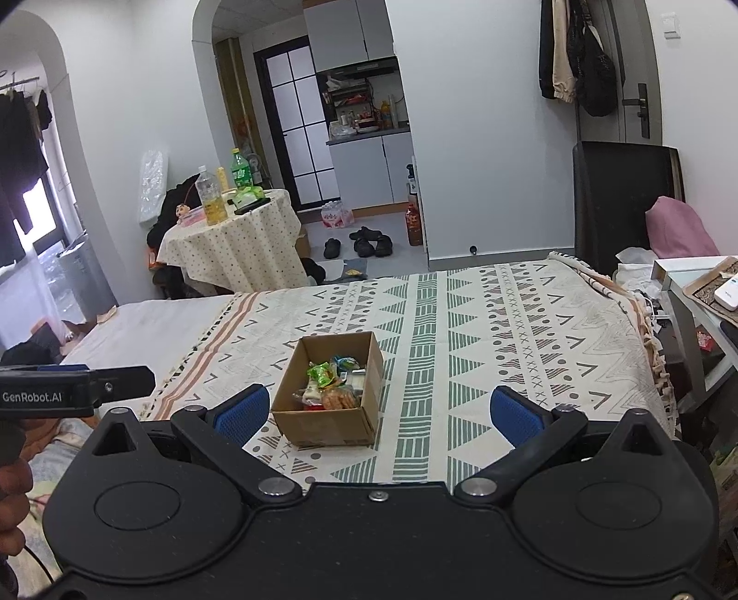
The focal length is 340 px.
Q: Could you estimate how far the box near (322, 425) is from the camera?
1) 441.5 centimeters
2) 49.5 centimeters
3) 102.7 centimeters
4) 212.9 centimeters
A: 2)
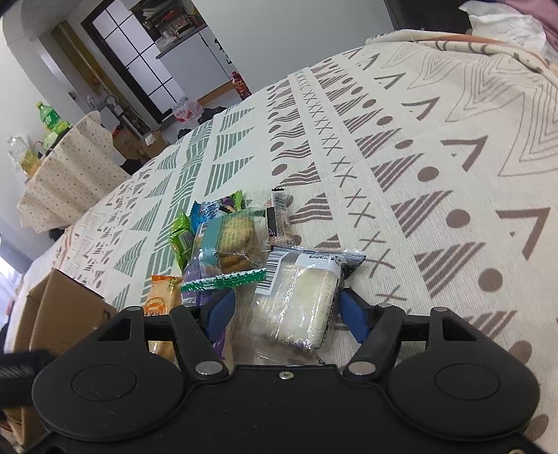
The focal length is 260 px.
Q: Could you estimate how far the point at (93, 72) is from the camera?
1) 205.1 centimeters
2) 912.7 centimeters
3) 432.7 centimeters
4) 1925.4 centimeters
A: 1)
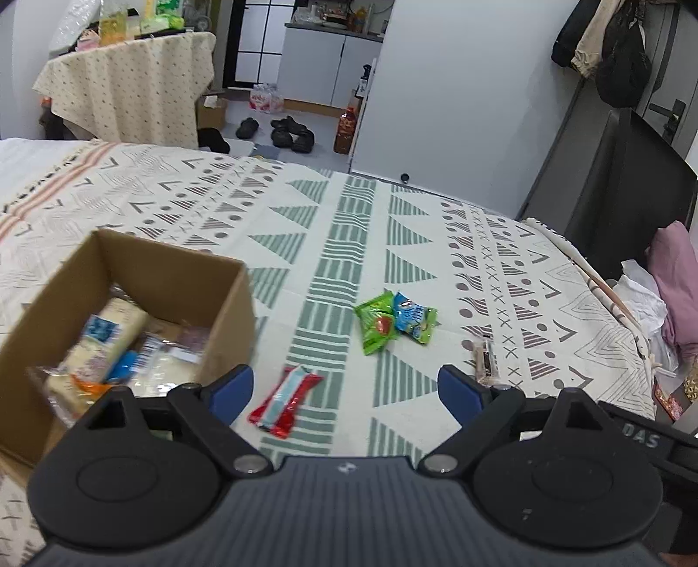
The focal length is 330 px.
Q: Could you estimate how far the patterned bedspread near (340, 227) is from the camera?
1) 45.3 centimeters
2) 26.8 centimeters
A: 1)
